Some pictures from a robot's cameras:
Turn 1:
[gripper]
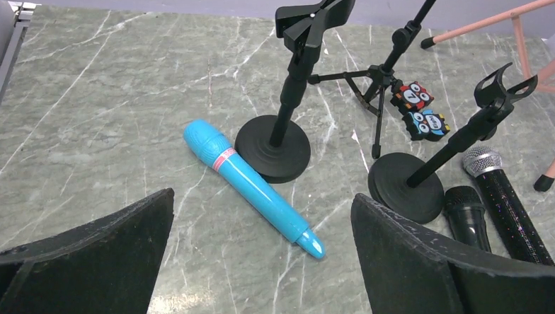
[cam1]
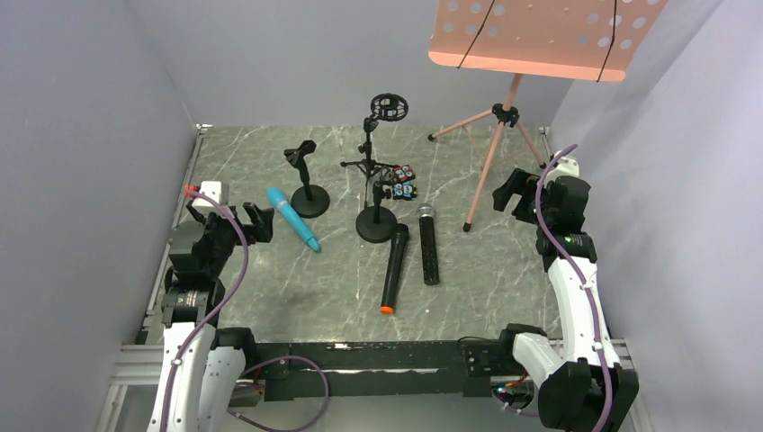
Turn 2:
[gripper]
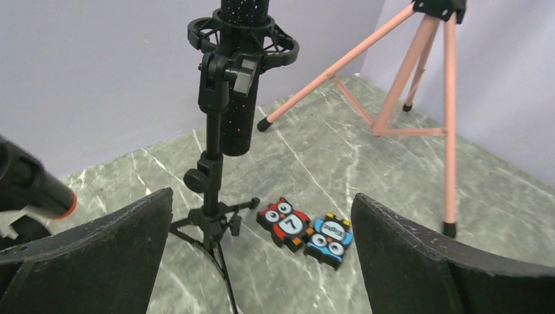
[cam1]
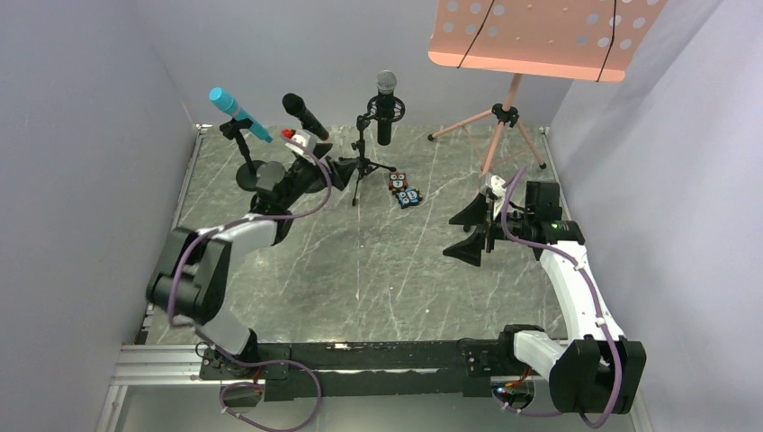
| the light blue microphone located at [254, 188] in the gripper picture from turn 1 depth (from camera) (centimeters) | 37.7 |
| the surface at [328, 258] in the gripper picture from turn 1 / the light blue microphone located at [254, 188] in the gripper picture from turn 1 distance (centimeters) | 12.8 |
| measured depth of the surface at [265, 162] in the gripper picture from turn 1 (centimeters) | 41.8 |
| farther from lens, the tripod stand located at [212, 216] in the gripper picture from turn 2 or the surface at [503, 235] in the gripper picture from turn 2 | surface at [503, 235] in the gripper picture from turn 2 |
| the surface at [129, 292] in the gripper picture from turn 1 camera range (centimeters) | 10.3 |
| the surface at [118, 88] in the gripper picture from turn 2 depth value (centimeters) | 41.1 |
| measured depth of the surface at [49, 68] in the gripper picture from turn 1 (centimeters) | 44.9 |
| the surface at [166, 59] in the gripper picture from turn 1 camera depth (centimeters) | 50.1 |
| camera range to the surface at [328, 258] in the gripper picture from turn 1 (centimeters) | 38.2 |
